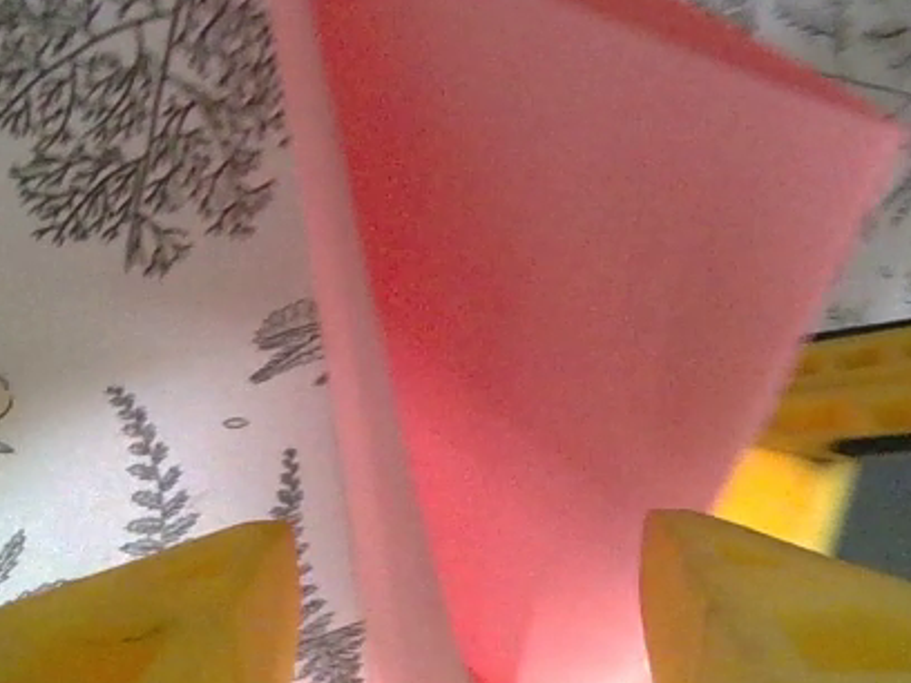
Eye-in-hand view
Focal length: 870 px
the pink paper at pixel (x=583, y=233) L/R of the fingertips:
Right
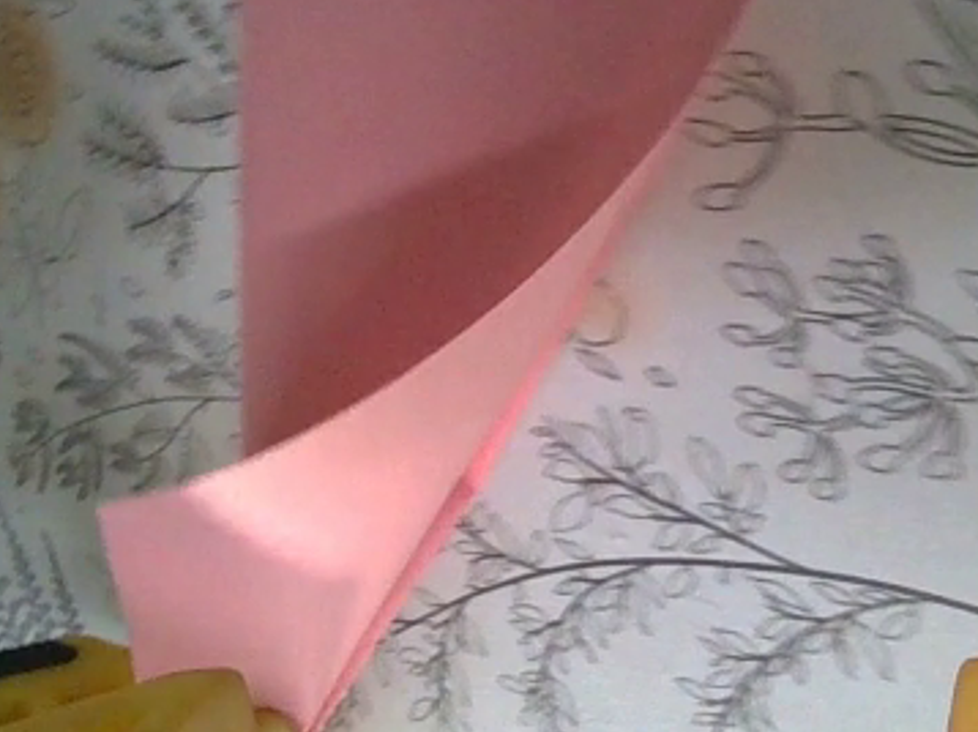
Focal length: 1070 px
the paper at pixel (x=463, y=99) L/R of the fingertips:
Left
